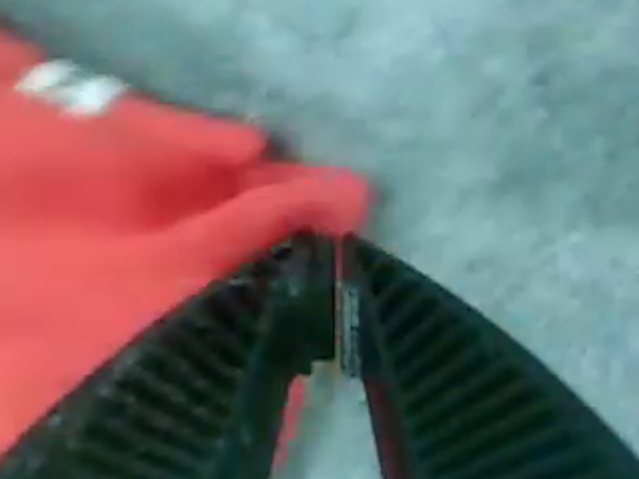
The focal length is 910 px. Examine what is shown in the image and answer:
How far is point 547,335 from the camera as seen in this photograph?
0.148 m

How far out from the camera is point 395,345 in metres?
0.110

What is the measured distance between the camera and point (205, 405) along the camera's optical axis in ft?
0.329

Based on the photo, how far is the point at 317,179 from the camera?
130 mm

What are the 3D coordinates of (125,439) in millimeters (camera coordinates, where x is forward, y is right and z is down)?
(96, -19, 20)

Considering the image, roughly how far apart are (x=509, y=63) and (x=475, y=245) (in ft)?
0.103

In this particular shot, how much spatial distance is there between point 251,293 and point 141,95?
1.25 inches

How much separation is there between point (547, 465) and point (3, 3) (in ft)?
0.291

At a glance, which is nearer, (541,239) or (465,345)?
(465,345)

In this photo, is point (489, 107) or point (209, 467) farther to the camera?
point (489, 107)

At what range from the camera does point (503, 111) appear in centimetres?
12.3

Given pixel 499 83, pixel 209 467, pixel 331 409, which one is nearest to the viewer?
pixel 209 467

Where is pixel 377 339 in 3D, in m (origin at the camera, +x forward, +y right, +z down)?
(0.111, 0.007, 0.012)

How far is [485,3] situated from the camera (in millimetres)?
113

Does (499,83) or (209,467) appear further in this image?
(499,83)

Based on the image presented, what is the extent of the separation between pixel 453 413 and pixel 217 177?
0.050 m

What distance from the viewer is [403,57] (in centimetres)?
11.9

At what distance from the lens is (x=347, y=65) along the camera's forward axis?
12.1 centimetres

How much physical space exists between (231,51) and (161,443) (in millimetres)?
53

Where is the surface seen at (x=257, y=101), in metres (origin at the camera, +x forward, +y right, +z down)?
(0.126, -0.009, -0.019)

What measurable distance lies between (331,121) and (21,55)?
0.042m

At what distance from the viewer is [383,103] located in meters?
0.124

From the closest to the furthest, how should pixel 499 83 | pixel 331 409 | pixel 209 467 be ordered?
pixel 209 467
pixel 499 83
pixel 331 409
